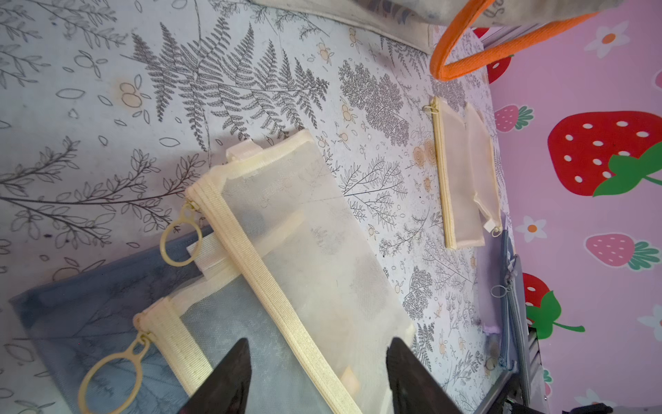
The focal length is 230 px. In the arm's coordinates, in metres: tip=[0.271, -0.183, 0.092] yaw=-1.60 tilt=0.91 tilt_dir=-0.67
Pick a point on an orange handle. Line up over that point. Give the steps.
Orange handle: pixel (447, 72)
Where the gripper would land: (250, 315)
Offset right in the picture ~ 0.165 m
Offset up in the picture ~ 0.216 m
Picture right, in the arm's axes = (cos(yaw), sin(yaw)) = (cos(-1.60), sin(-1.60)) = (-0.029, -1.000)
Picture up, in the arm's axes = (-sin(yaw), cos(yaw)) = (1.000, -0.029)
Move = offset right * picture right + offset up * picture up = 0.165 * (-0.029, -1.000) + 0.216 * (1.000, -0.029) = (0.211, -0.171) m
New position = tip + move = (0.271, -0.183) + (0.211, -0.171) = (0.482, -0.354) m
Length of the move = sqrt(0.211**2 + (-0.171)**2) = 0.272 m
Lined up before moving (within 0.02 m)? 0.272 >= 0.02, so no
